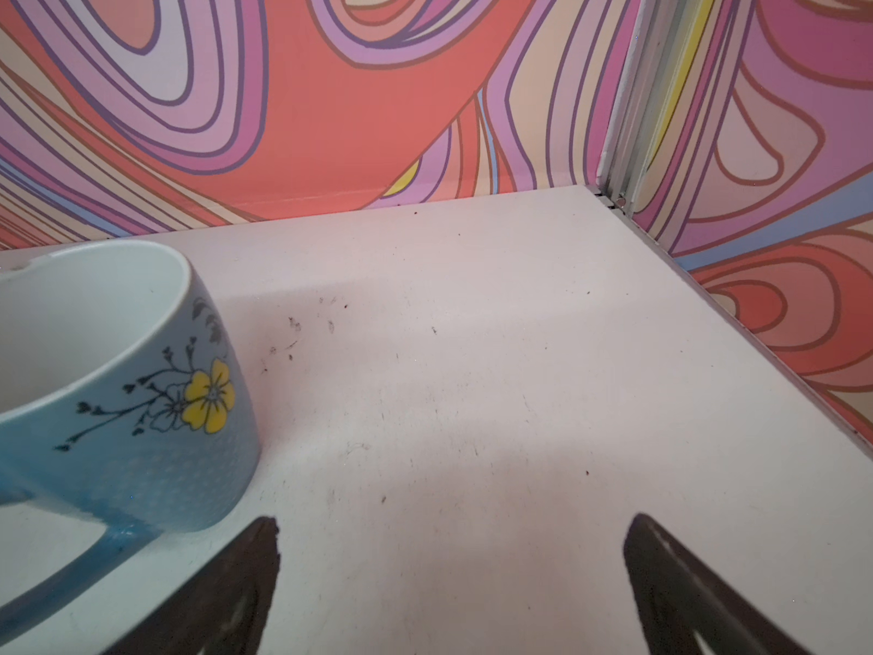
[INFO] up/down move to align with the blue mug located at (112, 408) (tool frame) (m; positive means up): +0.02
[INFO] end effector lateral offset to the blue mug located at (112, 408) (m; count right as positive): -0.09
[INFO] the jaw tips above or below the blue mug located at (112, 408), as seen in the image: below
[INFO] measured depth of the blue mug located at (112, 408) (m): 0.10
